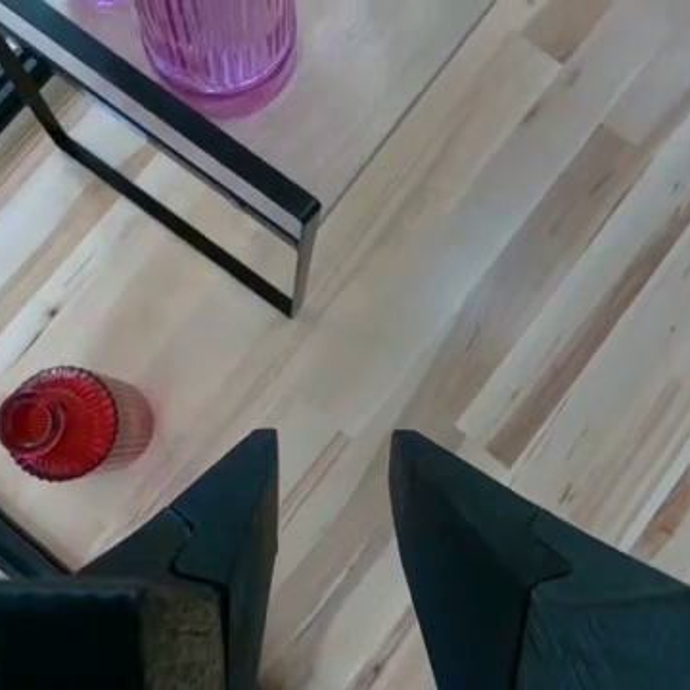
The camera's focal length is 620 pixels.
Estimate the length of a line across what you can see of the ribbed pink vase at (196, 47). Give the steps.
Actual span ≈ 5.9 cm
Edges: (144, 47), (292, 47)
Span in pixels = 292 - 144 = 148 px
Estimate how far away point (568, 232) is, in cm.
41.4
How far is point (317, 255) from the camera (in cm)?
41.3
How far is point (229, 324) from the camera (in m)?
0.406
